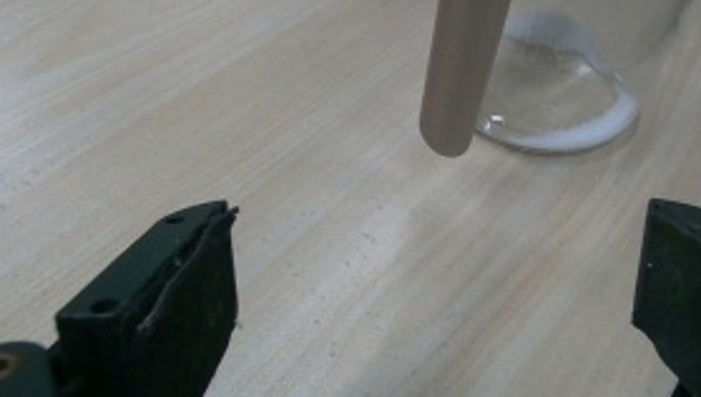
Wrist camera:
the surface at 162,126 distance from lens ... 20.3 centimeters
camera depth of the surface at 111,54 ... 22.8 centimeters
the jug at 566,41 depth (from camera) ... 15.9 centimeters
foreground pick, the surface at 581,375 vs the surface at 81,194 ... The surface at 581,375
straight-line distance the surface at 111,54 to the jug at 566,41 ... 17.6 centimeters
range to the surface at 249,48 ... 23.0 centimeters
